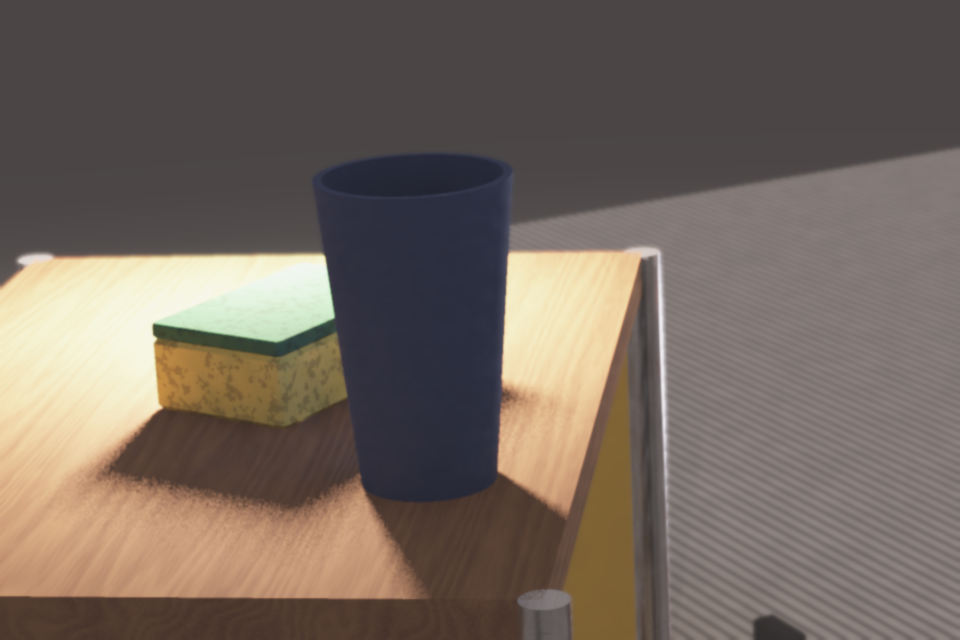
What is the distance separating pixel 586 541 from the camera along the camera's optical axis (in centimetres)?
360.4

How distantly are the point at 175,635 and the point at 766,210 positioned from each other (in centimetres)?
567.9

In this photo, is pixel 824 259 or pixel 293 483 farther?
pixel 824 259

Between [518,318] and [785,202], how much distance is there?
5468mm

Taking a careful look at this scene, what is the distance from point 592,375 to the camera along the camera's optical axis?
0.990m

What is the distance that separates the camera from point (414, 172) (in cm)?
88.8

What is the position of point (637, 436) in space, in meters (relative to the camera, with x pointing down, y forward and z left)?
(0.053, 1.180, -0.072)

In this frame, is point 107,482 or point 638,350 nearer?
point 107,482

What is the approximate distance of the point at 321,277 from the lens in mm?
1017

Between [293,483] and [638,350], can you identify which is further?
[638,350]

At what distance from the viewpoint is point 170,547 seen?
0.836 metres

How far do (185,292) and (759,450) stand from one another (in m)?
3.639

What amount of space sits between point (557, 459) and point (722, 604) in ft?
10.407

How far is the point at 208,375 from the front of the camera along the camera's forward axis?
956 millimetres

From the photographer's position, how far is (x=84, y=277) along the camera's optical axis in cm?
116.6

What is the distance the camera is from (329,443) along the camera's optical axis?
0.928 m

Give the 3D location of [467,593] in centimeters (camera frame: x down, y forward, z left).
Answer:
(8.3, 78.7, 0.4)
